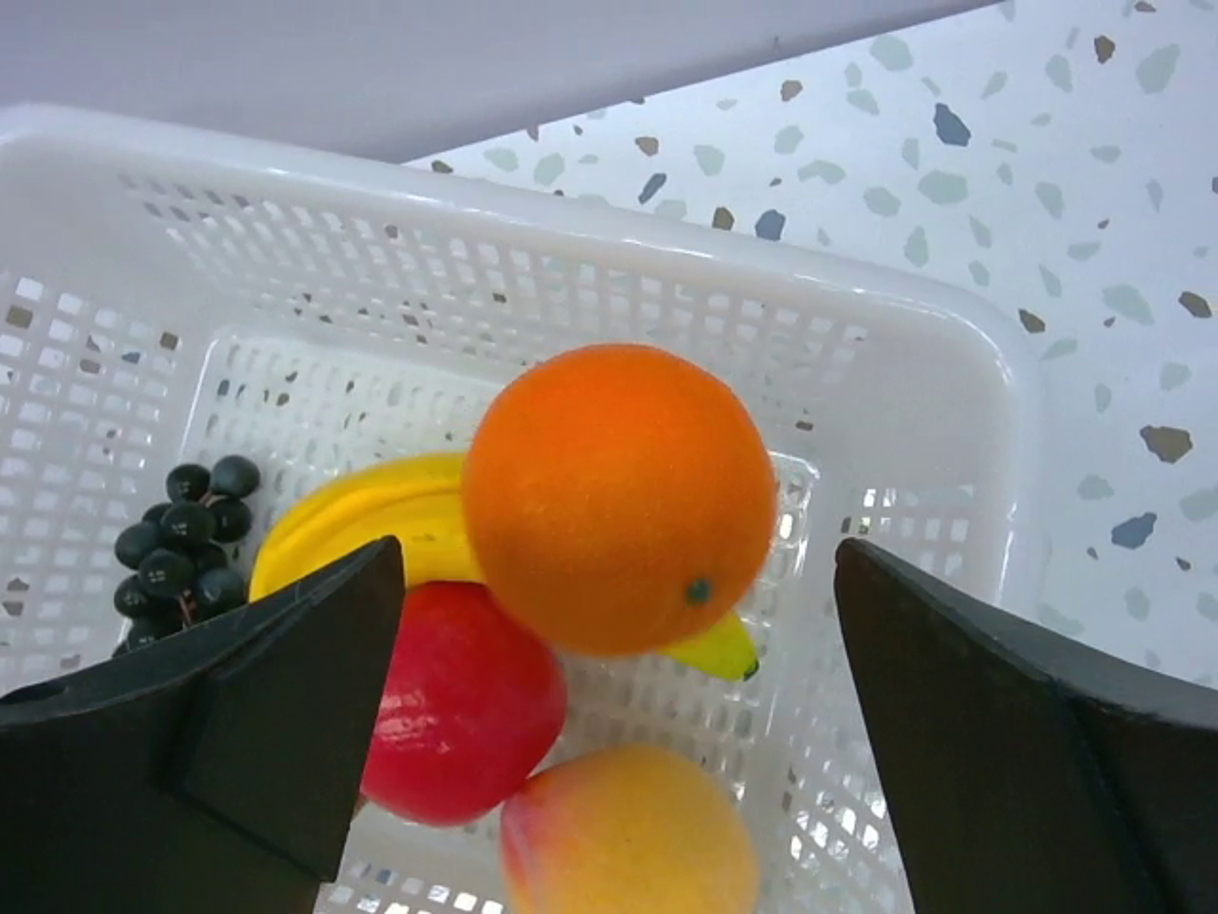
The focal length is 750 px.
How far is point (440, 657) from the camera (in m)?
0.229
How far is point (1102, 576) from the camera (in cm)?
29.4
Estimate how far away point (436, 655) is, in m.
0.229
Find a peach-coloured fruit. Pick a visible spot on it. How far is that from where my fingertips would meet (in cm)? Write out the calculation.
Where the fingertips would meet: at (617, 559), depth ≈ 14.9 cm
Peach-coloured fruit: at (623, 829), depth ≈ 22.1 cm
Ahead = object depth − fingertip depth = 22.1 − 14.9 = 7.2 cm
Right of the fingertips ≈ 0.1 cm
Down from the fingertips ≈ 8.9 cm
Total distance = √(ahead² + right² + down²) = √(7.2² + 0.1² + 8.9²) = 11.4 cm
